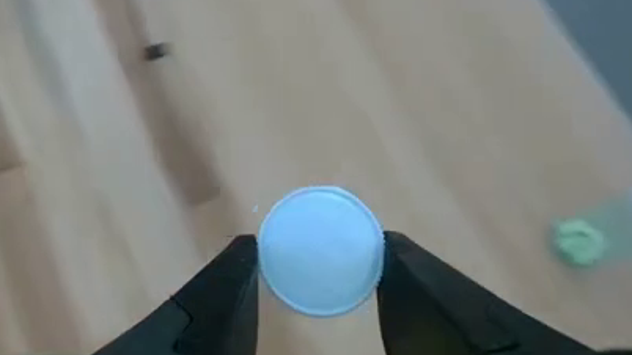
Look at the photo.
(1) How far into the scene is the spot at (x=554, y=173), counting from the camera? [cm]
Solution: The spot at (x=554, y=173) sits 24.8 cm from the camera.
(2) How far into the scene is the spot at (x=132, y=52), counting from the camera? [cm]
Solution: The spot at (x=132, y=52) sits 40.3 cm from the camera.
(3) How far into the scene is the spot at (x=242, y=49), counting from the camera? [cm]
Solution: The spot at (x=242, y=49) sits 24.8 cm from the camera.
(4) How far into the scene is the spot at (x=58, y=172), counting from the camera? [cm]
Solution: The spot at (x=58, y=172) sits 36.0 cm from the camera.
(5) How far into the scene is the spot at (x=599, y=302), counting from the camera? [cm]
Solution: The spot at (x=599, y=302) sits 22.9 cm from the camera.
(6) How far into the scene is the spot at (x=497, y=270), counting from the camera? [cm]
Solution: The spot at (x=497, y=270) sits 22.7 cm from the camera.
